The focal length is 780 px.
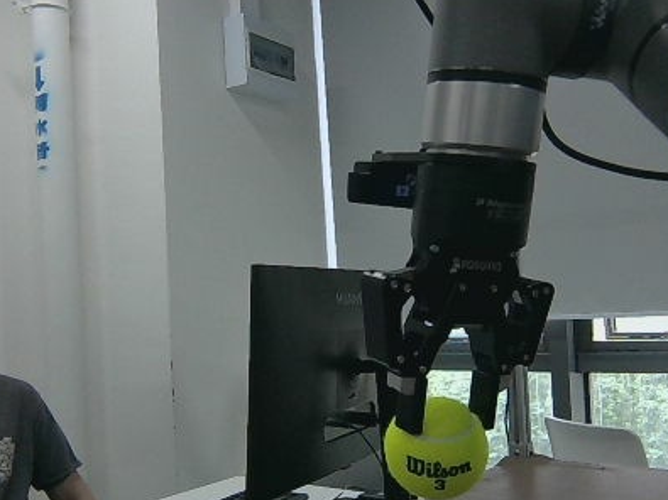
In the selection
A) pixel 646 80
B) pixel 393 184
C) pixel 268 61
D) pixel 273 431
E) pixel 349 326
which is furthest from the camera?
pixel 268 61

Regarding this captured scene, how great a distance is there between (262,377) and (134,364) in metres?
1.455

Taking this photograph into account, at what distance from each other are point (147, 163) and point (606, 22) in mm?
2039

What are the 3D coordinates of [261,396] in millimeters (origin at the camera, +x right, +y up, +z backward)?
(-96, -193, -1024)

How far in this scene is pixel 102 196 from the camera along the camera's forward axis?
8.125ft

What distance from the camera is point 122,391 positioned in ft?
7.866

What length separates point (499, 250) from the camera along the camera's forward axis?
1.638 ft

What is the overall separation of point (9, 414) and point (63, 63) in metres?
1.284

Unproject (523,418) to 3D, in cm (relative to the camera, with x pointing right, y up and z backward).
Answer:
(33.4, -29.7, -137.3)

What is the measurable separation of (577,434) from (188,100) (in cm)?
150.0

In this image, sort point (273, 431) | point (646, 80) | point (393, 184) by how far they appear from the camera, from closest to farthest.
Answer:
1. point (646, 80)
2. point (393, 184)
3. point (273, 431)

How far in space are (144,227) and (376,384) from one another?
134.9 centimetres

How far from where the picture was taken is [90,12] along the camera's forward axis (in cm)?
254.2

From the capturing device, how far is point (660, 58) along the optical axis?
44.2 centimetres

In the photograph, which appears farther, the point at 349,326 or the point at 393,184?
the point at 349,326

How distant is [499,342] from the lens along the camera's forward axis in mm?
540

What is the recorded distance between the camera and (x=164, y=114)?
7.781 ft

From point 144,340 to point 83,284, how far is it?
0.320 metres

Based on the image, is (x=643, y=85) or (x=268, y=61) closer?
(x=643, y=85)

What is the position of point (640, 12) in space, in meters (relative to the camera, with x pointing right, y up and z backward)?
(0.177, 0.138, -0.462)

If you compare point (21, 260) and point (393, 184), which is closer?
point (393, 184)

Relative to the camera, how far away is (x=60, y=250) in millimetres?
2464

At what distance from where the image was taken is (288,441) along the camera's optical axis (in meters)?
1.076
